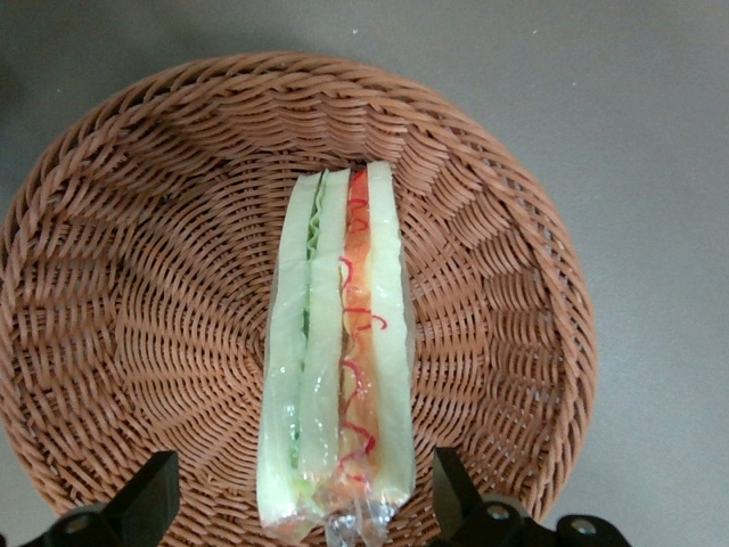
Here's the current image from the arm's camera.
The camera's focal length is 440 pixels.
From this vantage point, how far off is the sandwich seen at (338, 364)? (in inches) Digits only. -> 5.9
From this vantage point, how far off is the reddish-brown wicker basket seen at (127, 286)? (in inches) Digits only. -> 9.6
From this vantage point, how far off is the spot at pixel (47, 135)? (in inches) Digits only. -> 9.6
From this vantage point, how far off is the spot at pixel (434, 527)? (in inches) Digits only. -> 9.6
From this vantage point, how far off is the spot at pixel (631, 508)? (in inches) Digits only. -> 10.9
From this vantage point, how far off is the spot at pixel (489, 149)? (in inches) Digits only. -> 7.2
